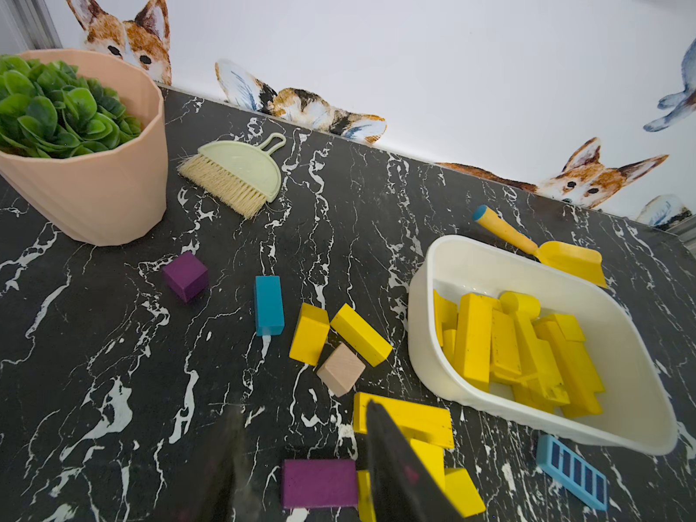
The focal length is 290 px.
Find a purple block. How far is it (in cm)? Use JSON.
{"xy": [319, 483], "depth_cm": 22.4}
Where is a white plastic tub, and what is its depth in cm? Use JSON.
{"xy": [464, 265], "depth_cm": 34.6}
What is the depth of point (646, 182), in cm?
52.2
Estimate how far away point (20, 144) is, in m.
0.190
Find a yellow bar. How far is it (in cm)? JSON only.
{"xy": [363, 338], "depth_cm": 28.2}
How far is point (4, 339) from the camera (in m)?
0.242
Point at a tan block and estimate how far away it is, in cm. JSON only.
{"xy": [342, 368], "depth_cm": 25.9}
